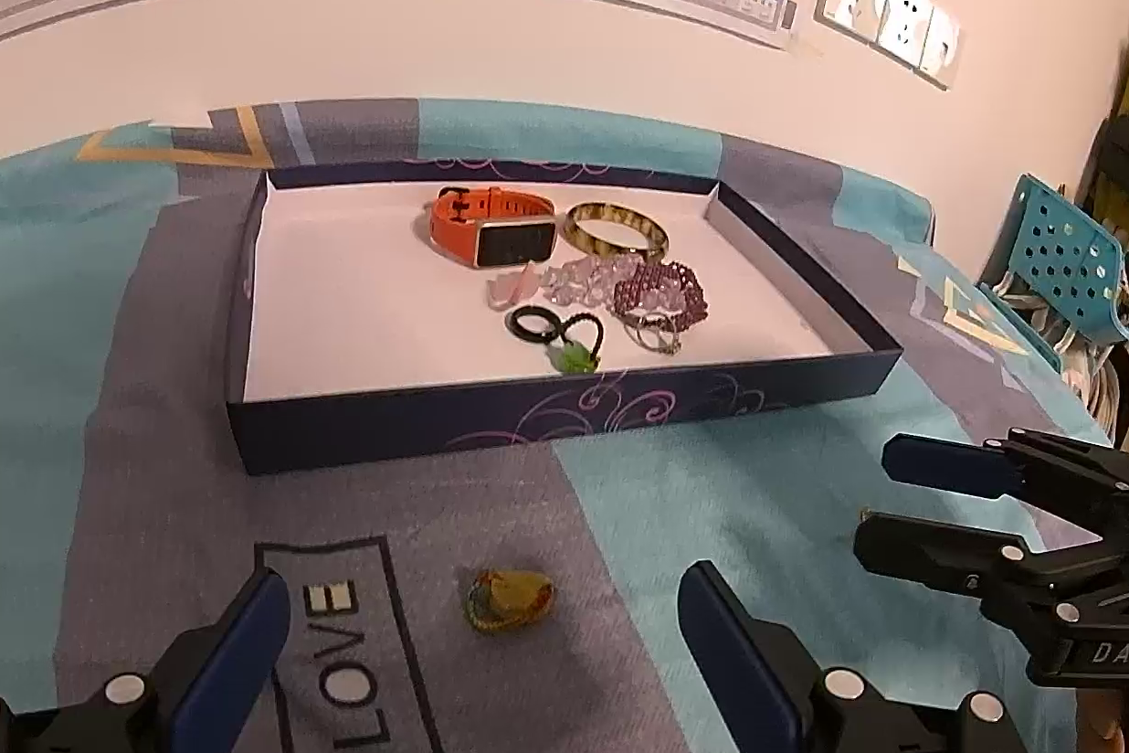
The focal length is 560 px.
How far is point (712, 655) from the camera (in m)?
0.09
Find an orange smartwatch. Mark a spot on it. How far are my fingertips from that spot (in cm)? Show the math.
Where the fingertips would meet: pixel (481, 567), depth ≈ 13.1 cm
Orange smartwatch: pixel (484, 228), depth ≈ 24.8 cm
Ahead = object depth - fingertip depth = 24.8 - 13.1 = 11.7 cm
Right of the fingertips ≈ 0.1 cm
Down from the fingertips ≈ -12.3 cm
Distance = sqrt(ahead^2 + right^2 + down^2) = sqrt(11.7^2 + 0.1^2 + (-12.3)^2) = 17.0 cm
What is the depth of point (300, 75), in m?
0.31
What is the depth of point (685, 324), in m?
0.25
